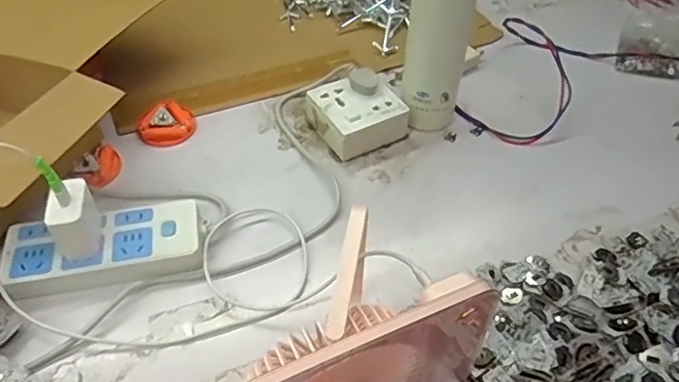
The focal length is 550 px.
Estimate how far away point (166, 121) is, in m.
0.631
